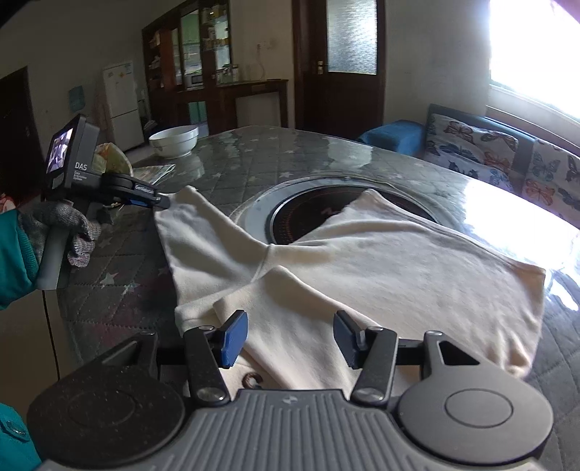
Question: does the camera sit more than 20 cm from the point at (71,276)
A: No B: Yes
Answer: B

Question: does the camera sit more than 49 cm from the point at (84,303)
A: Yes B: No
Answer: B

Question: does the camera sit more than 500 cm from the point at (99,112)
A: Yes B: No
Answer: B

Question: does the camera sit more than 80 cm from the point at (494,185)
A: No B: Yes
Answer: B

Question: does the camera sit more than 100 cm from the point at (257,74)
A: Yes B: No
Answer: A

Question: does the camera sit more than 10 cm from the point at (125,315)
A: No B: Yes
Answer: B

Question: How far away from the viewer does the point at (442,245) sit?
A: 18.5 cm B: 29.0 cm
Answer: B

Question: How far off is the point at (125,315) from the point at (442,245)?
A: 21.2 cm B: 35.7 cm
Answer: B

